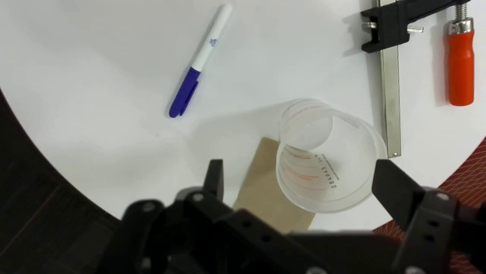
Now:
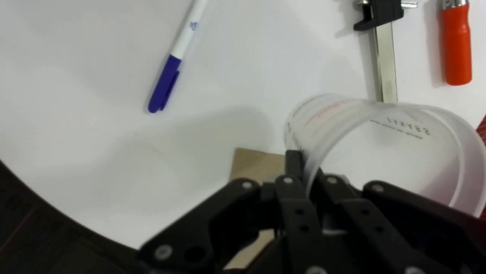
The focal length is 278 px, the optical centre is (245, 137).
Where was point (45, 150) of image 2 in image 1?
[78, 144]
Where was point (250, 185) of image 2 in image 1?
on the gripper
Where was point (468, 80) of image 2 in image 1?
[470, 102]
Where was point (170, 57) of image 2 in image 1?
[190, 69]
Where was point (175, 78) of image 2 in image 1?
[195, 87]
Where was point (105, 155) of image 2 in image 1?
[130, 151]
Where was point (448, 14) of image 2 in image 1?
[453, 39]
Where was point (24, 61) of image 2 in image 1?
[64, 67]
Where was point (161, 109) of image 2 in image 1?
[181, 114]
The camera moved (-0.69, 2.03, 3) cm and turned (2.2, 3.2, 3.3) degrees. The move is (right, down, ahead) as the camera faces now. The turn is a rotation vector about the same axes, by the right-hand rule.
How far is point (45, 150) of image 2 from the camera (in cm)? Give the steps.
Same point in image 1: (78, 144)
Lens distortion: small
Corrected for the turn = (78, 144) rotated by (-2.2, -3.2, -3.3) degrees = (57, 166)
Disparity in y = 166 - 150 = 16 px
Pixels from centre = 166 - 137 = 29 px
Depth = (focal length * move down - pixels from centre * move ahead) / disparity = (278 * 2.03 - 29 * 3) / 16 = (564.34 - 87) / 16 = 477.34 / 16 = 29.8 cm
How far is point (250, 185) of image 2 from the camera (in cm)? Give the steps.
Same point in image 1: it moves with the camera, so can't triangulate
Depth ≈ 12.0 cm
